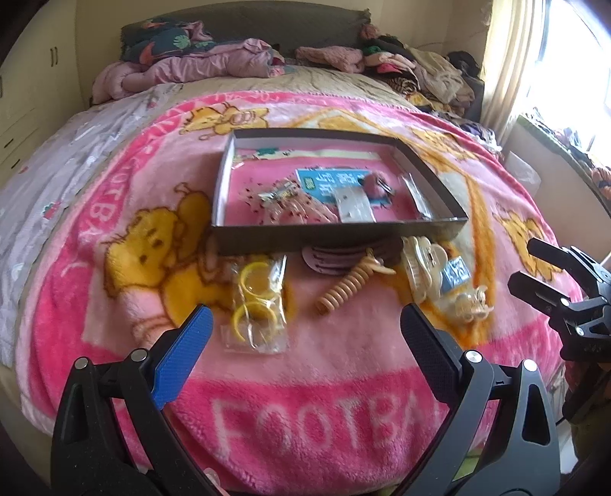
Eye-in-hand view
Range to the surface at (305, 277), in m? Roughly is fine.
0.22

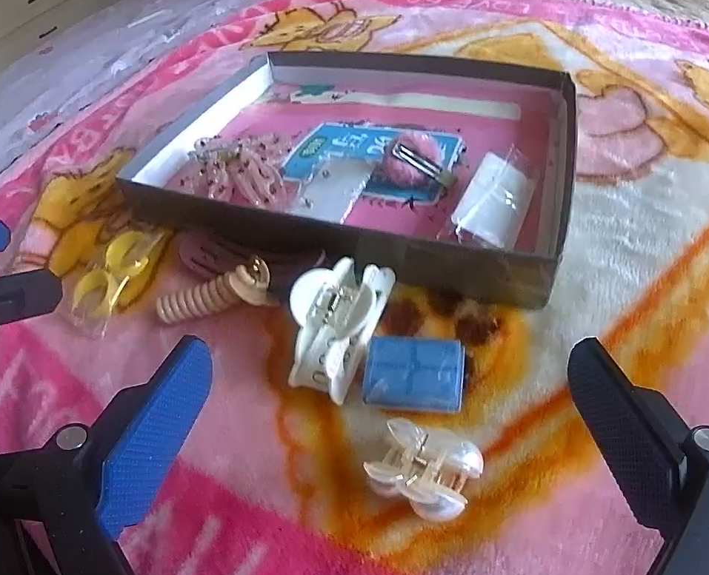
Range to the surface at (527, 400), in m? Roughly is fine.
0.20

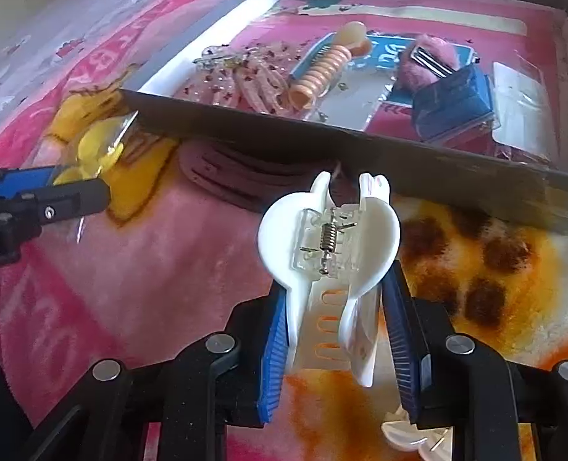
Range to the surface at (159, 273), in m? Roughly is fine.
0.20

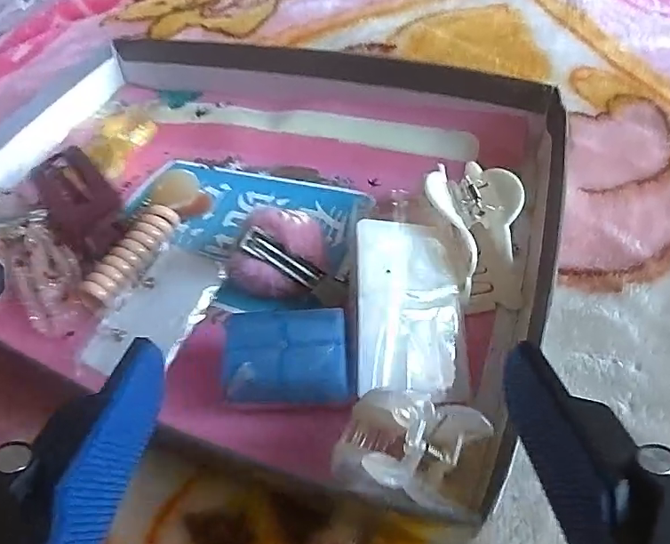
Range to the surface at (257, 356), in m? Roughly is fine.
0.18

